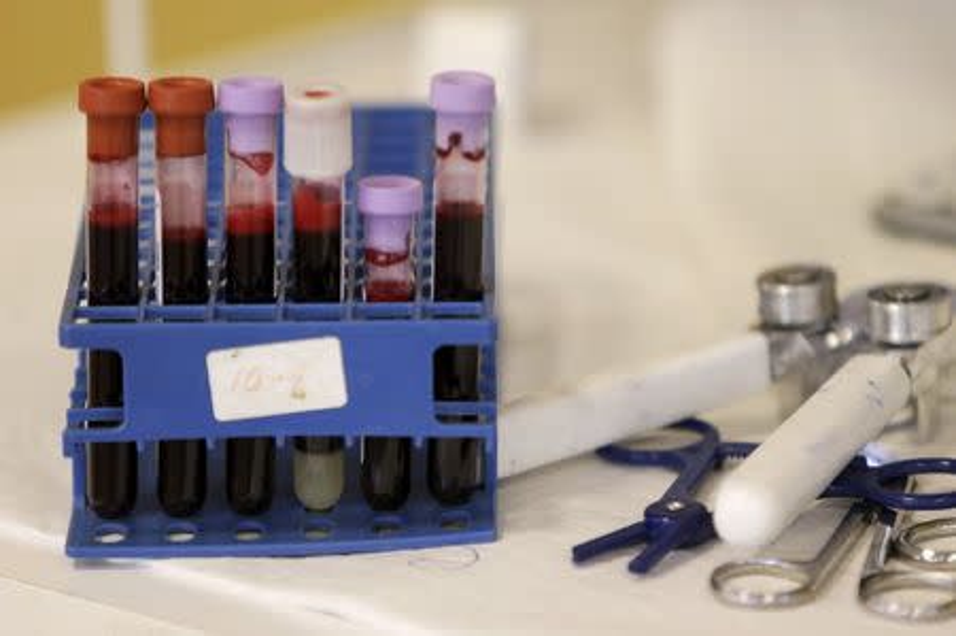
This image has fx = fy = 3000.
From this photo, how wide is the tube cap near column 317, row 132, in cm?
1.6 cm.

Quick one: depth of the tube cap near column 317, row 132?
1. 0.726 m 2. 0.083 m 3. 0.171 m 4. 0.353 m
1

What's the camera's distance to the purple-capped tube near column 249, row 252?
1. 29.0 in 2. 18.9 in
1

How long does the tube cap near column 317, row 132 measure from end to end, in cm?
2.3 cm.

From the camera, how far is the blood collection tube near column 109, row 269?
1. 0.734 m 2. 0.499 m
1

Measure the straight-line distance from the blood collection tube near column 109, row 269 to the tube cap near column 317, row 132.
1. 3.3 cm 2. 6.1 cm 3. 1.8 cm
2

